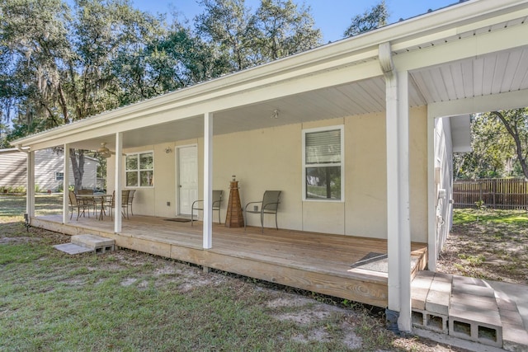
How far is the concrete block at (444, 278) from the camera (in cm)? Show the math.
Endpoints: (434, 275), (452, 279)
True size: about 20.0 cm
Apparent size = sqrt((452 - 434)^2 + (279 - 275)^2) = 18 px
Focal length: about 290 px
Depth = focal length * true size / apparent size = 290 * 20.0 / 18 = 322.2 cm
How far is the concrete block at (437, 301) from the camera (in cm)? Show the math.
Endpoints: (426, 300), (449, 304)
True size: about 20.1 cm
Apparent size = sqrt((449 - 426)^2 + (304 - 300)^2) = 23 px
Depth = focal length * true size / apparent size = 290 * 20.1 / 23 = 253.4 cm
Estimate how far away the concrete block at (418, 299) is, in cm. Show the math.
Endpoints: (420, 288), (420, 310)
True size: about 19.9 cm
Apparent size = 310 - 288 = 22 px
Depth = focal length * true size / apparent size = 290 * 19.9 / 22 = 262.3 cm
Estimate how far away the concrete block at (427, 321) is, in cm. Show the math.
Endpoints: (412, 317), (448, 325)
True size: about 31.7 cm
Apparent size = sqrt((448 - 412)^2 + (325 - 317)^2) = 37 px
Depth = focal length * true size / apparent size = 290 * 31.7 / 37 = 248.5 cm
